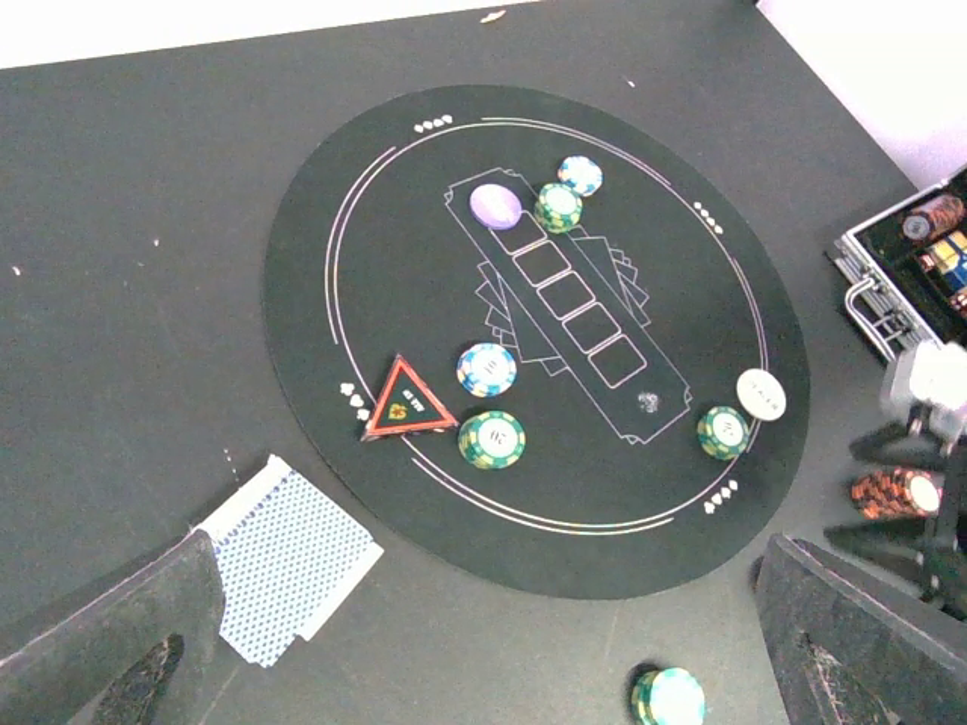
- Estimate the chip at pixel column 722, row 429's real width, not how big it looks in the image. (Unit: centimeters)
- 4.2 cm
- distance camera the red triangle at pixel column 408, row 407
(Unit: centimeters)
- 41.4 cm
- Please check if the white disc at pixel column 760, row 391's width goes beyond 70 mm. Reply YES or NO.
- NO
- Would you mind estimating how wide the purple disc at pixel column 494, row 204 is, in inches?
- 1.8 in
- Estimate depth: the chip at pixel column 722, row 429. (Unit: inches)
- 18.7 in
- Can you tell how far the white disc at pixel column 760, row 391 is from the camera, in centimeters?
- 51.7 cm
